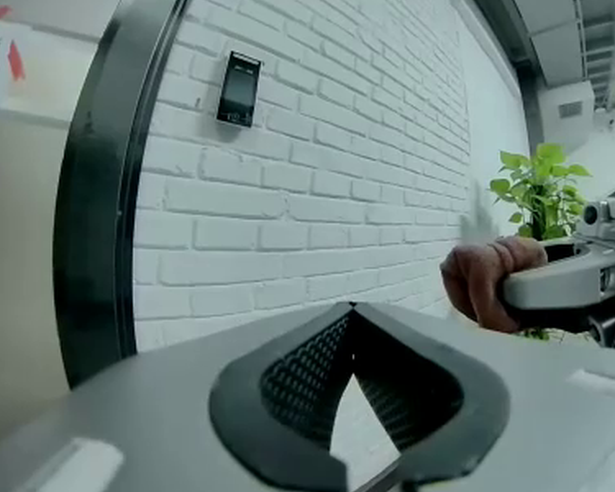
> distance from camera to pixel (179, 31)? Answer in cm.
35.9 cm
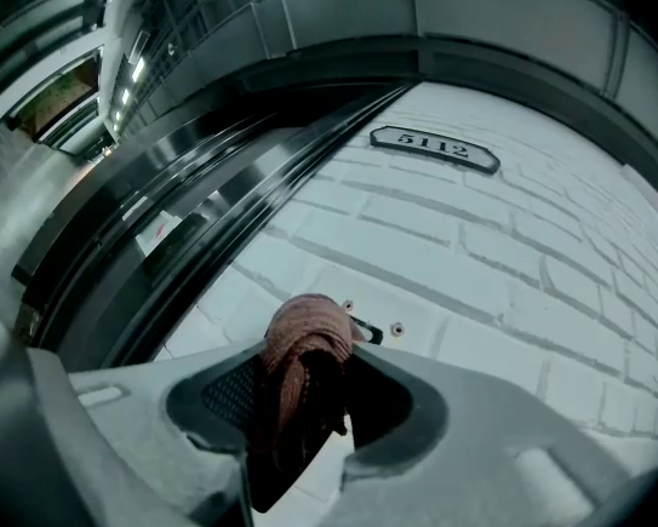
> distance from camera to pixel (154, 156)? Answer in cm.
109.9 cm
